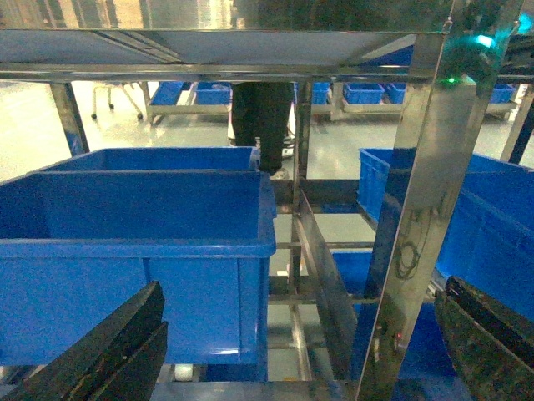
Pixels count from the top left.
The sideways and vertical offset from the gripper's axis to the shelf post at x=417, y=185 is 9cm to the right and 3cm down.
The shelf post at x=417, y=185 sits 16cm from the gripper's fingertips.
